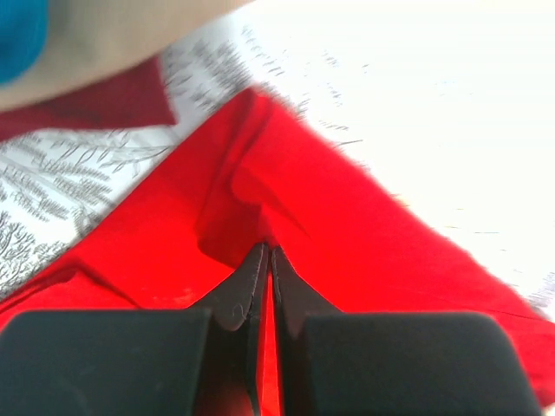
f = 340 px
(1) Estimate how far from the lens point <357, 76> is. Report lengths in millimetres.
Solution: about 146 mm
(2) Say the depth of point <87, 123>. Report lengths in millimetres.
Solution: about 109 mm
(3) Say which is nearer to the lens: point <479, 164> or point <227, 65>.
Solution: point <227, 65>
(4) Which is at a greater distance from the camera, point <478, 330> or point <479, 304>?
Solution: point <479, 304>
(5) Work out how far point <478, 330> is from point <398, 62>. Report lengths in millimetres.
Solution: about 141 mm
